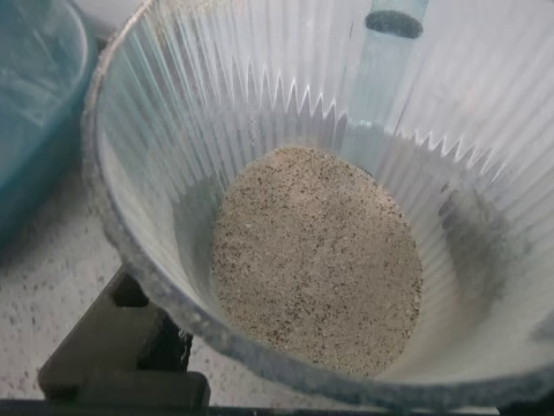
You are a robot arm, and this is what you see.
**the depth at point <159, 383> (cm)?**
Roughly 6 centimeters.

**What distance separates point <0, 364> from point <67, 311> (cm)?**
Roughly 4 centimeters.

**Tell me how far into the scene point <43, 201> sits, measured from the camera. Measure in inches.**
Roughly 10 inches.

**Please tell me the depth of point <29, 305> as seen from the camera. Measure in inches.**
Roughly 9 inches.

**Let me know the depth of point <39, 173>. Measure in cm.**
Roughly 19 centimeters.

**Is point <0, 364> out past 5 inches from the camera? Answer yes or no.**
Yes.

